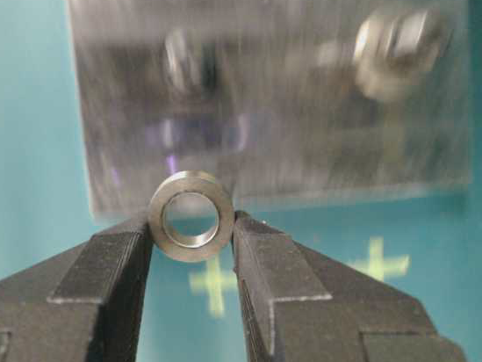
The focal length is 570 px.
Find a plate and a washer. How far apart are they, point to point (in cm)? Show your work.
Plate: pixel (271, 102), depth: about 22.3 cm
Washer: pixel (190, 215), depth: about 23.3 cm
Difference in the image plane: about 5.4 cm
Depth difference = 23.3 - 22.3 = 1.0 cm
Straight-line distance = sqrt(difference in the image plane^2 + depth difference^2) = sqrt(5.4^2 + 1.0^2) = 5.5 cm
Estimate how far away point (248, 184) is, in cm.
22.7
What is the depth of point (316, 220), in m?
0.253
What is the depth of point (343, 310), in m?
0.086
